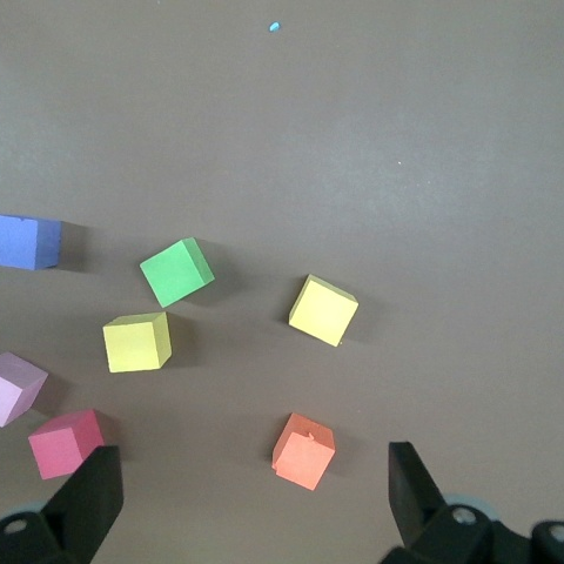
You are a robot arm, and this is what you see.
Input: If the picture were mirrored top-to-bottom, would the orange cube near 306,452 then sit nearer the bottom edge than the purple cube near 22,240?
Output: no
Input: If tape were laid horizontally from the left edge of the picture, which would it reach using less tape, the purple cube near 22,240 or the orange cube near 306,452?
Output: the purple cube
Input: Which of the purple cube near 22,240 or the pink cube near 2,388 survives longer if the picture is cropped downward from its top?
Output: the pink cube
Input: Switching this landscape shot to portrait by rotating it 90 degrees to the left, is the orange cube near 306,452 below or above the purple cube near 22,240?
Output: above
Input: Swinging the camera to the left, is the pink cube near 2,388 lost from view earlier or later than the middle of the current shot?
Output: later
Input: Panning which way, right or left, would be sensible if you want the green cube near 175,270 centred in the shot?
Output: left
